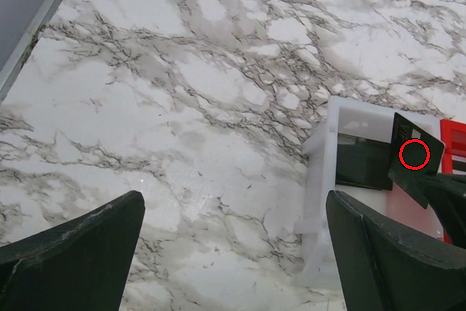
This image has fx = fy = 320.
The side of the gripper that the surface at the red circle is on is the right.
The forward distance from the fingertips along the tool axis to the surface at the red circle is 9.6cm.
